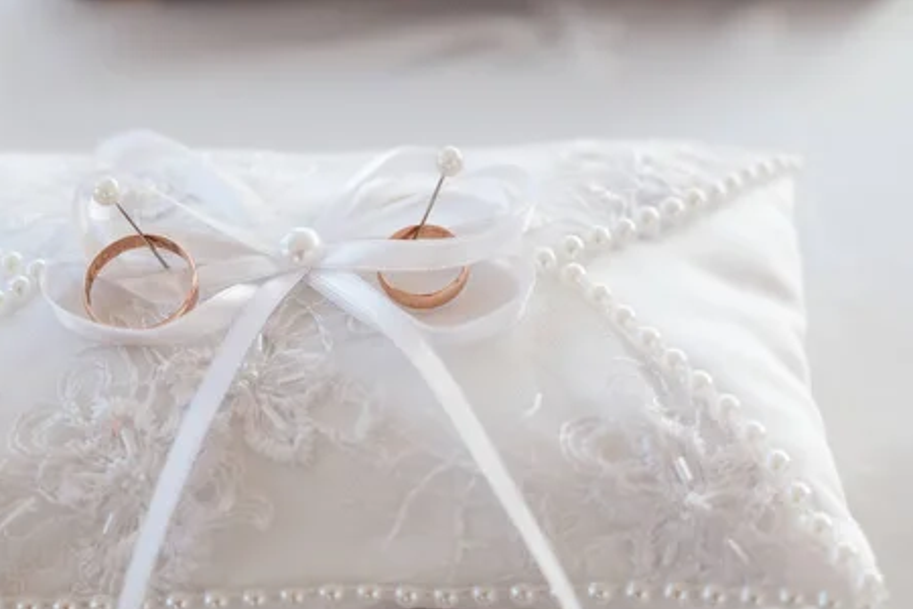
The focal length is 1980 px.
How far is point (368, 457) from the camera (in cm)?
35.5
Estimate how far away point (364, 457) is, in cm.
35.5
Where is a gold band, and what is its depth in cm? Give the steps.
Location: (141, 244)
Edges: (90, 264), (197, 279)
Span in pixels = sqrt((197 - 90)^2 + (279 - 264)^2) = 108 px
Real span ≈ 2.0 cm
Distance = focal length * real span / span in pixels = 1980 * 2.0 / 108 = 36.7 cm
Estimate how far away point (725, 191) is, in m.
0.391
